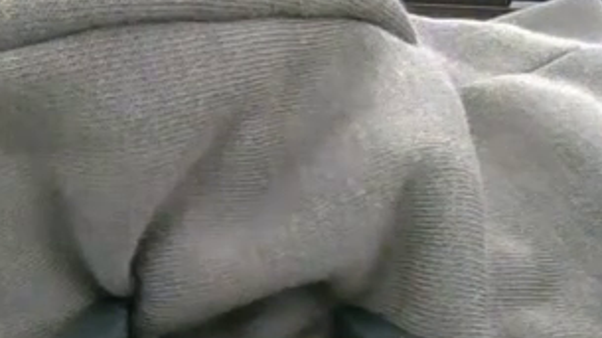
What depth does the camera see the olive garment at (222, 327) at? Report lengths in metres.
0.102 metres
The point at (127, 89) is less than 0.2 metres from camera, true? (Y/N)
Y
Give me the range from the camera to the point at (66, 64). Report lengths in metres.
0.080 metres
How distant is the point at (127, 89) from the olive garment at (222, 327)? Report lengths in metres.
0.042 metres
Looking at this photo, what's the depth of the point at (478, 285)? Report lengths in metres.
0.097 metres
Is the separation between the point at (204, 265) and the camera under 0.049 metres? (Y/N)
N
